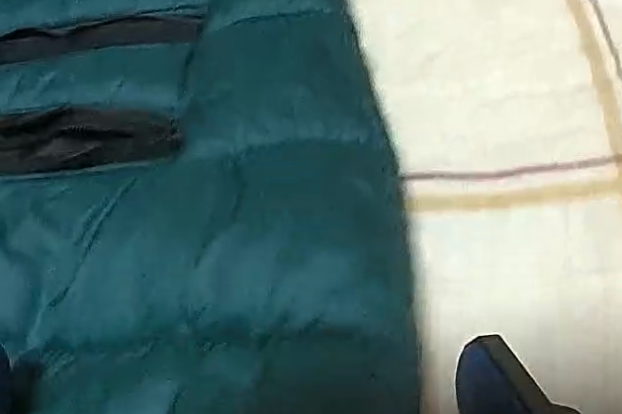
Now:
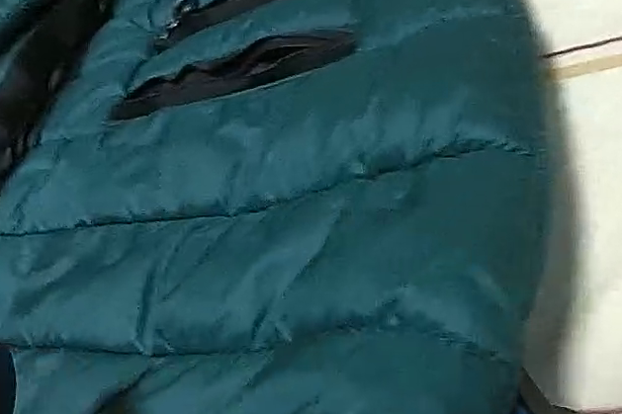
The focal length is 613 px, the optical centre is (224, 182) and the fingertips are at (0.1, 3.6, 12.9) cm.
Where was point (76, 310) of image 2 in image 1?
out of view
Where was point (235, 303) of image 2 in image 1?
out of view
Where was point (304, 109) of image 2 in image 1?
[120, 227]
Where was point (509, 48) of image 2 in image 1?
[375, 196]
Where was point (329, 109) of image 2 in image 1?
[153, 237]
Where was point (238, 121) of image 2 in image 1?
[37, 220]
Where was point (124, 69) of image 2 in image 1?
out of view
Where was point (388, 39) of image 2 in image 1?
[225, 147]
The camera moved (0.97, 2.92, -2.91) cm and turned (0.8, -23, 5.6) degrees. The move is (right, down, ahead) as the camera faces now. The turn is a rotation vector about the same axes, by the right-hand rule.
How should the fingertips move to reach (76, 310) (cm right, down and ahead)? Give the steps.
Match in image 1: out of view, so can't triangulate
Depth ≈ 16.9 cm
Right of the camera ≈ -4.2 cm
Down from the camera ≈ 3.7 cm
From the fingertips = (right, down, depth) − fingertips = (-4.2, 3.7, 16.9) − (0.1, 3.6, 12.9) = (-4.3, 0.1, 4.0) cm
Between the fingers? no
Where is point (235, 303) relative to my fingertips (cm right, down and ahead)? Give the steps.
Match in image 1: out of view, so can't triangulate
Depth ≈ 13.0 cm
Right of the camera = (x − centre x) × depth / focal length = (235 − 224) × 13.0 / 613 = 0.2 cm
Down from the camera = (y − centre y) × depth / focal length = (303 − 182) × 13.0 / 613 = 2.6 cm
From the fingertips = (right, down, depth) − fingertips = (0.2, 2.6, 13.0) − (0.1, 3.6, 12.9) = (0.1, -1.0, 0.1) cm
Between the fingers? yes
